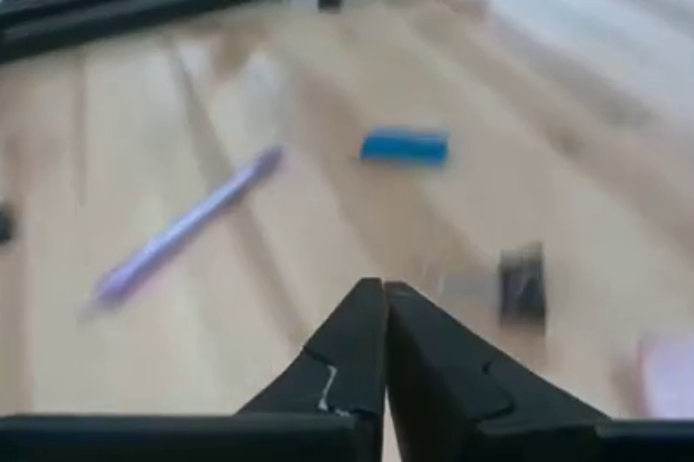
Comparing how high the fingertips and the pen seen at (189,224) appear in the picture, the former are lower.
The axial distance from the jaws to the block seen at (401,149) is 9 in.
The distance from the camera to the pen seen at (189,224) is 12 in.
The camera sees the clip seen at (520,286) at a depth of 10 in.
